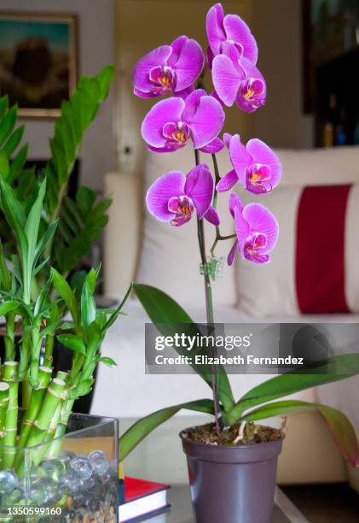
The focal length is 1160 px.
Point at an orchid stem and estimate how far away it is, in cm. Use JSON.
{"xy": [207, 305], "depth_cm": 149.2}
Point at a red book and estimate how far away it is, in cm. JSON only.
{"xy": [142, 500], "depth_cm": 158.5}
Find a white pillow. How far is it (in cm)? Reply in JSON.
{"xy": [182, 242], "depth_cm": 289.9}
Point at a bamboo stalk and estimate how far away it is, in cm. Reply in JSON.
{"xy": [35, 403], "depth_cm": 139.3}
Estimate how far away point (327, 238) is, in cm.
274.8
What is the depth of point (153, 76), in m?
1.416
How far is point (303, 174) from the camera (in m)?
2.976
